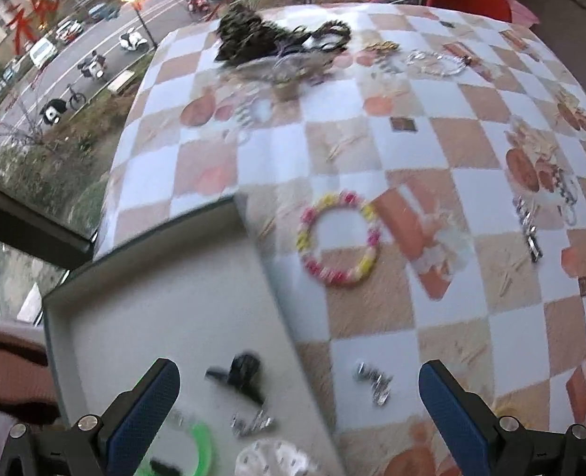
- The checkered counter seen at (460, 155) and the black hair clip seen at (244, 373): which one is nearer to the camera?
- the black hair clip
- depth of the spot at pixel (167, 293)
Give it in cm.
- around 15.3 centimetres
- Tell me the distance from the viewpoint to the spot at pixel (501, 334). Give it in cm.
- around 13.0 centimetres
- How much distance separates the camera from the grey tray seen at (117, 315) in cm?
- around 15.0 centimetres
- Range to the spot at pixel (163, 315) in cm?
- around 14.8 centimetres
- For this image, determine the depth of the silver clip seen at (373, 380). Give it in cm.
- around 13.1 centimetres
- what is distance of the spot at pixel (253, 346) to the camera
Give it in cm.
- around 14.3 centimetres
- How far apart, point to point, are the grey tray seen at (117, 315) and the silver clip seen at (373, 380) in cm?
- around 15.4 centimetres
